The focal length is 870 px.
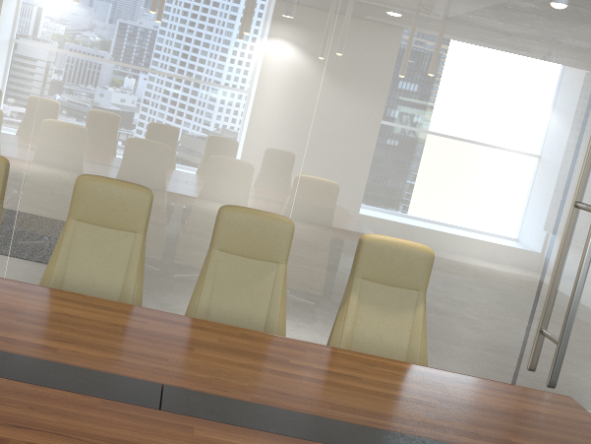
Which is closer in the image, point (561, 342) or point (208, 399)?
point (208, 399)

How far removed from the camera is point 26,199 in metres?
6.32

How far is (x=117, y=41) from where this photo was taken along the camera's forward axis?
622cm

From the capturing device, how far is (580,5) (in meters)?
6.56

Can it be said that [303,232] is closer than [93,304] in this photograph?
No

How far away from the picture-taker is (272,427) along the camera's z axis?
3.06m

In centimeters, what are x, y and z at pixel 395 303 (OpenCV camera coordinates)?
(55, 45, 494)

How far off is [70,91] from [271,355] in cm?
319

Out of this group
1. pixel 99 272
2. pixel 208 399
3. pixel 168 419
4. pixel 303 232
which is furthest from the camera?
pixel 303 232

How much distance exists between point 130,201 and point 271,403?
5.73 feet

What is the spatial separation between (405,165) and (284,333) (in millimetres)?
2290

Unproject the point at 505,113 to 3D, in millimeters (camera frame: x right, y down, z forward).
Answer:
(1551, -804, 6626)

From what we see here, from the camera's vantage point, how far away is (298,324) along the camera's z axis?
670 centimetres

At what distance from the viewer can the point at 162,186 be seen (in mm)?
6423

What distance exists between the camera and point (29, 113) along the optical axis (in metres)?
6.23

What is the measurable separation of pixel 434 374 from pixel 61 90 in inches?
138

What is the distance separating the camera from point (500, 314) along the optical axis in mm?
6861

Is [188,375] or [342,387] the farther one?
[342,387]

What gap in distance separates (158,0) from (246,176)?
1.43m

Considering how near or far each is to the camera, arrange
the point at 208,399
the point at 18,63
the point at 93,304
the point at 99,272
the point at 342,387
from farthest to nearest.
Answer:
1. the point at 18,63
2. the point at 99,272
3. the point at 93,304
4. the point at 342,387
5. the point at 208,399

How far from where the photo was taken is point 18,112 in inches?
245

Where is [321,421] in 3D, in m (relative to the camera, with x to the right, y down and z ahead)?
(0.09, 0.73, 3.24)

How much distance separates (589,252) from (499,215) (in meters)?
0.69
